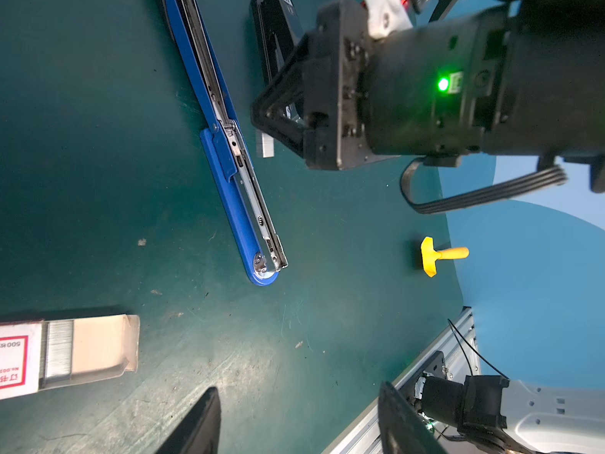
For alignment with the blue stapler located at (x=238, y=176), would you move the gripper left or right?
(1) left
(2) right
1
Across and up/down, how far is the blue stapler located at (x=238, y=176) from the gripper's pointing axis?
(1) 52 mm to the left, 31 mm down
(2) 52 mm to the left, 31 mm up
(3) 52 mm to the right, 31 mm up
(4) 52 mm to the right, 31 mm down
2
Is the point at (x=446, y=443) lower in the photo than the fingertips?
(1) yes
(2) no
1
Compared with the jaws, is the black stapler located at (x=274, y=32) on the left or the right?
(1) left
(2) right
1
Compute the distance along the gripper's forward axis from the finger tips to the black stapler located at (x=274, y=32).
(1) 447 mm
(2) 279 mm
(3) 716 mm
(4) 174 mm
2
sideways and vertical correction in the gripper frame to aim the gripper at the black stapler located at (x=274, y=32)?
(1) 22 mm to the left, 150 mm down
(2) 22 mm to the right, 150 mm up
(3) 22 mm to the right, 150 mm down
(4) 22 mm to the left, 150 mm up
4
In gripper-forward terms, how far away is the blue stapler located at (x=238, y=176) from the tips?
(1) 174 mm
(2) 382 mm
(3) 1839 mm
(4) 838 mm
1
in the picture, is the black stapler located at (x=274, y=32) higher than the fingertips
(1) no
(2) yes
2
